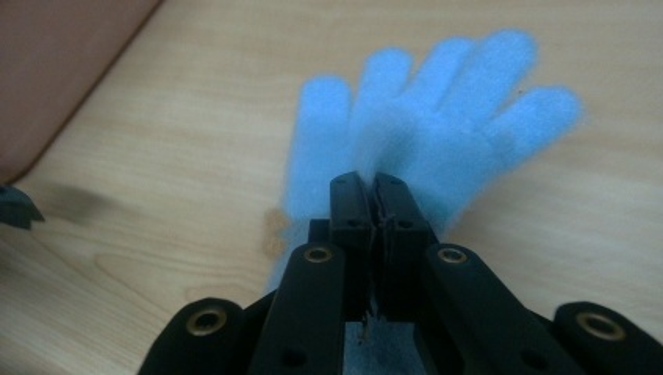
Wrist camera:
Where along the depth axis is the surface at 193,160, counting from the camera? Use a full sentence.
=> Relative to the camera, the surface at 193,160 sits at a depth of 0.189m.
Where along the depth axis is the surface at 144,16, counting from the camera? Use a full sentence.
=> Relative to the camera, the surface at 144,16 sits at a depth of 0.258m.
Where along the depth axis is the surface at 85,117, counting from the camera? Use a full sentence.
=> Relative to the camera, the surface at 85,117 sits at a depth of 0.224m.
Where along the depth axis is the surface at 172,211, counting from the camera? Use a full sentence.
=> Relative to the camera, the surface at 172,211 sits at a depth of 0.176m.
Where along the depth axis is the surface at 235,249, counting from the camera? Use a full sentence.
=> Relative to the camera, the surface at 235,249 sits at a depth of 0.159m.
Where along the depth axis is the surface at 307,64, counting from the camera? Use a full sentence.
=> Relative to the camera, the surface at 307,64 sits at a depth of 0.205m.
